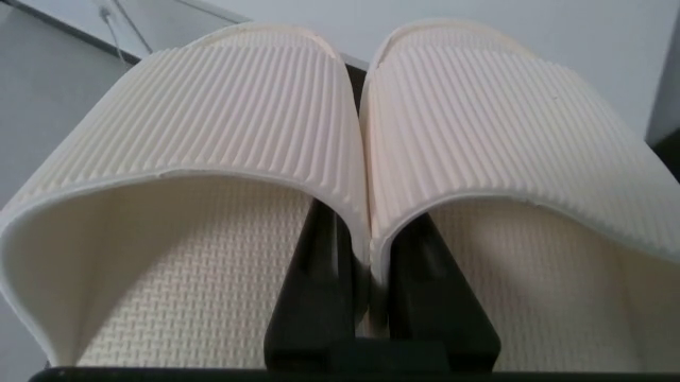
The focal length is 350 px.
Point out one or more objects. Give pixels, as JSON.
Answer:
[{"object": "cream slippers", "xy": [255, 117]}]

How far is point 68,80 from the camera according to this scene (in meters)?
1.541

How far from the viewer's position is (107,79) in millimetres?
1473

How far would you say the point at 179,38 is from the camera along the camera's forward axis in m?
0.938
